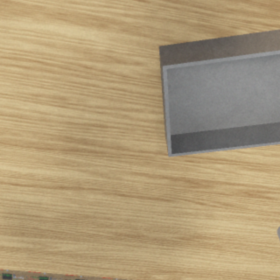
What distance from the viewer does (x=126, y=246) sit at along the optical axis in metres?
0.363

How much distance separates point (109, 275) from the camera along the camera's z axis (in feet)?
1.288

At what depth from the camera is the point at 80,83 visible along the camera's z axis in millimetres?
253

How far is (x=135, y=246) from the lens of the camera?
14.32 inches

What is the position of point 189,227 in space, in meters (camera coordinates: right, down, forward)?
(0.043, 0.076, 0.350)

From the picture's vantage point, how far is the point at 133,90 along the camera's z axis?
0.848 ft

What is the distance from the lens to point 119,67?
248 mm

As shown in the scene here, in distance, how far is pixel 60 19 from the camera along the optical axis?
0.227 meters

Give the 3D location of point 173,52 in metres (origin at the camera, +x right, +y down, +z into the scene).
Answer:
(0.018, -0.048, 0.233)

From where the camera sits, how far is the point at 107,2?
223 millimetres

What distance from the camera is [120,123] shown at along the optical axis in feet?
0.899

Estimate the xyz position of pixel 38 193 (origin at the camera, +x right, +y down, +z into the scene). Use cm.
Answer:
(-8.0, 4.2, 31.2)
